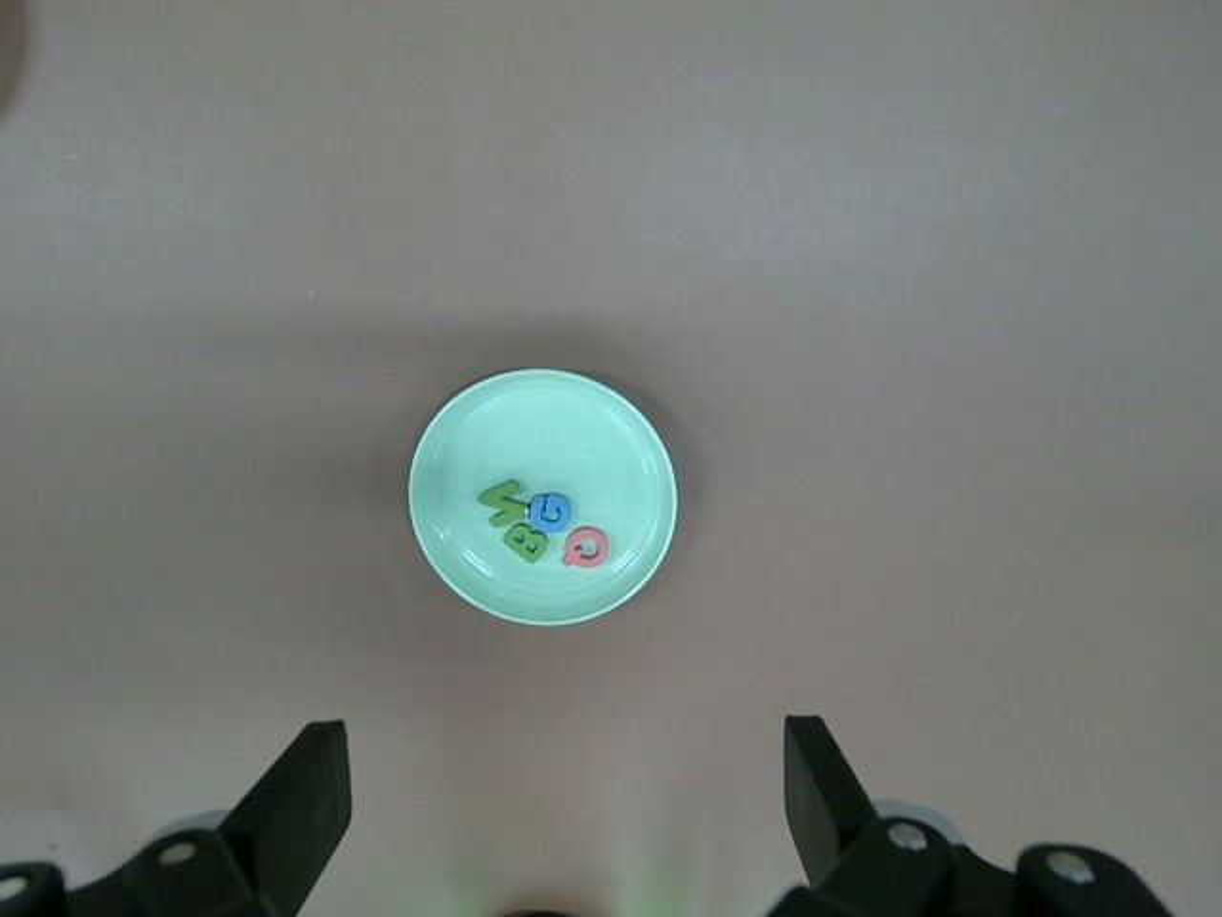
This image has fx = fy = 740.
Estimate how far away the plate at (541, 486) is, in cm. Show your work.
Actual size ≈ 19.8 cm
Edges: (409, 496), (676, 496)
Apparent size = 676 - 409 = 267 px
Distance from the camera = focal length * actual size / apparent size = 740 * 19.8 / 267 = 54.9 cm
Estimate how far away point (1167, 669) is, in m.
0.589
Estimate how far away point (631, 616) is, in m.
0.596
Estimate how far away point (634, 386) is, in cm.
54.7
